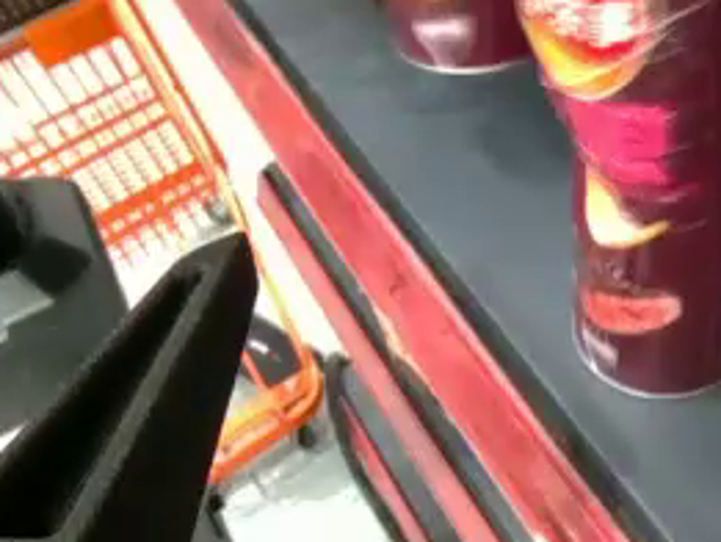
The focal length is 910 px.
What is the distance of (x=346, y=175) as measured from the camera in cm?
42.5

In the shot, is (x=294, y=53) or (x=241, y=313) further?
(x=294, y=53)

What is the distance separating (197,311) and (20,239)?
52.1 cm

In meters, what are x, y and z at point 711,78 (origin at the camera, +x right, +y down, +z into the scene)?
(0.083, -0.046, 0.205)

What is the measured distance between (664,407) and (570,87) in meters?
0.138

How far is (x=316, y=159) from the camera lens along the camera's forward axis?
0.456 meters

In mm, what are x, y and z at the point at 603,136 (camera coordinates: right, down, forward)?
(62, -35, 226)

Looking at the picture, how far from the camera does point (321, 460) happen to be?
4.911 feet

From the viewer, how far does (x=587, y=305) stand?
29.8 centimetres

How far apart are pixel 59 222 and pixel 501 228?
345 millimetres

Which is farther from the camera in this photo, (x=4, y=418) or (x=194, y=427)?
(x=4, y=418)

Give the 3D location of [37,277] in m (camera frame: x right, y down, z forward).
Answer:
(-0.188, 0.004, 0.590)

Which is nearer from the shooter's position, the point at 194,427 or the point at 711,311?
the point at 194,427

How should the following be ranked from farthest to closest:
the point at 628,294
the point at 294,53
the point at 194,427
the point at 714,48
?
the point at 294,53
the point at 628,294
the point at 714,48
the point at 194,427

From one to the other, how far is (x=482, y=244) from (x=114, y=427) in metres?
0.294

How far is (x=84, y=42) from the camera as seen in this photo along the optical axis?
2.854ft

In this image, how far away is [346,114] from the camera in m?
0.448

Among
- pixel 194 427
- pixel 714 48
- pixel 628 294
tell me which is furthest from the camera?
pixel 628 294

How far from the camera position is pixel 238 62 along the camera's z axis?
20.79 inches

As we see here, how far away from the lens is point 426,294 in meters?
0.374

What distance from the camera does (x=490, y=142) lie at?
41.3 centimetres

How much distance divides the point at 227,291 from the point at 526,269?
0.862ft

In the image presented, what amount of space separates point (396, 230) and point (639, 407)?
0.134m
